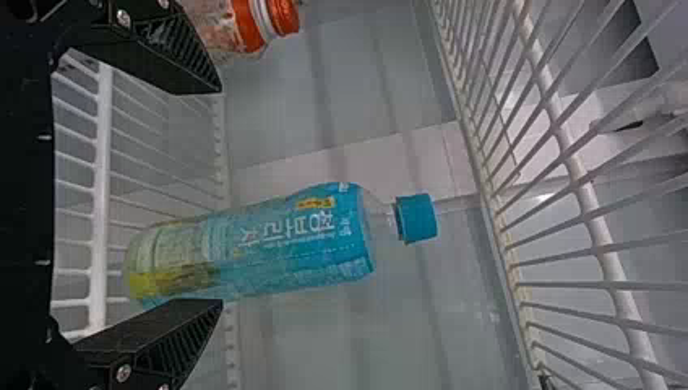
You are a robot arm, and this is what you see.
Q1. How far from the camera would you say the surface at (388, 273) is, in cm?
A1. 36.7

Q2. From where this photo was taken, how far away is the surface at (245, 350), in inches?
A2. 14.4

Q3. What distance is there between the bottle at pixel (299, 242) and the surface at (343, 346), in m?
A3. 0.193

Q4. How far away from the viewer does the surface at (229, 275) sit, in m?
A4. 0.221

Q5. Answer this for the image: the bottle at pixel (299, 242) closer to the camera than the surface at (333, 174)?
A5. yes

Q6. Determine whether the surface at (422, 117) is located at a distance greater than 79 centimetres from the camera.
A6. no

